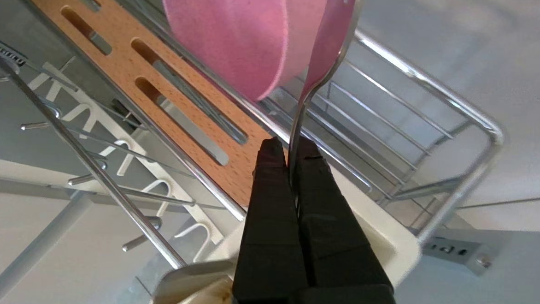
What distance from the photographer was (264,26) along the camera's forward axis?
229 mm

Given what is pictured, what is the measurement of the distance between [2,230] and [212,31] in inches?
11.48

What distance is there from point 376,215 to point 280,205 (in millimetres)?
82

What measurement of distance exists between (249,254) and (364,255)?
29mm

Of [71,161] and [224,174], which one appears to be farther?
[71,161]

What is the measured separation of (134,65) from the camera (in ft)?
0.691

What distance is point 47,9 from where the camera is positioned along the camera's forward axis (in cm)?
23.9

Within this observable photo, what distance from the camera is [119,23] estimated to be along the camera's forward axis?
22.3 cm

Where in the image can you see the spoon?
(320, 74)

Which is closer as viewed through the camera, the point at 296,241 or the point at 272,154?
the point at 296,241

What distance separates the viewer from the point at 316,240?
0.079 metres

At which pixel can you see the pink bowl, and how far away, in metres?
(237, 36), 0.240 metres

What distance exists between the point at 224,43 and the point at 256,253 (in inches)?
7.99

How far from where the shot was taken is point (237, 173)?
176 millimetres

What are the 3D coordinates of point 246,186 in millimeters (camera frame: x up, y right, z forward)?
(-20, -14, 172)

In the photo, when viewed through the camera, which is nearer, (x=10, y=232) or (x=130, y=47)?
(x=130, y=47)

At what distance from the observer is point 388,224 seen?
0.502 ft

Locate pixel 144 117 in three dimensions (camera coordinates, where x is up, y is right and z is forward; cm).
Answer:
(2.3, -8.4, 20.0)

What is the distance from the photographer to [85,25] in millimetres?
237
